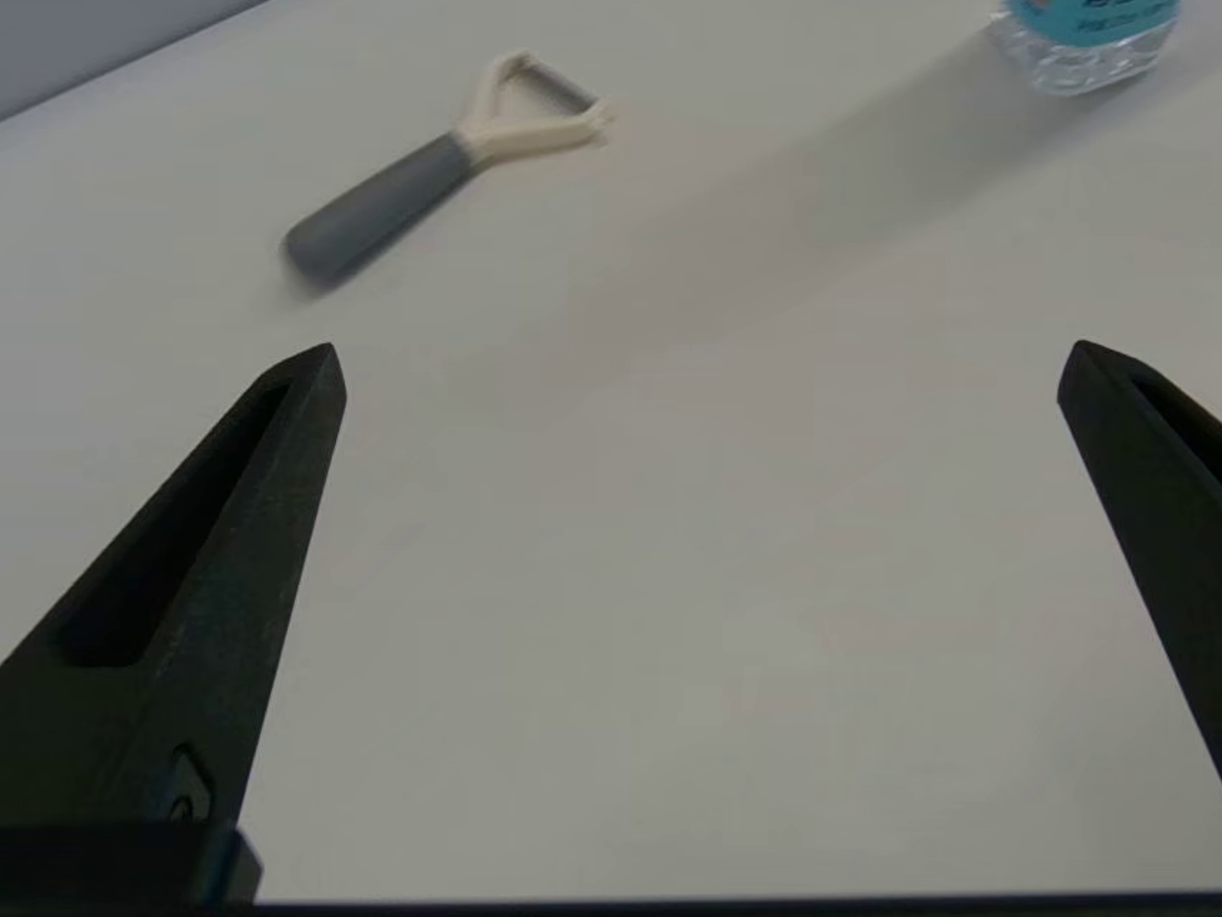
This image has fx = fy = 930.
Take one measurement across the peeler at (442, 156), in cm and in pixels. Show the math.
Physical size ≈ 14.2 cm
Endpoints: (285, 245), (574, 83)
Size in the image = √((574 − 285)² + (245 − 83)²) = 331 px
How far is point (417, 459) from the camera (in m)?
0.321
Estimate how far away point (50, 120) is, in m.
0.449
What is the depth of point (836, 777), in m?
0.251
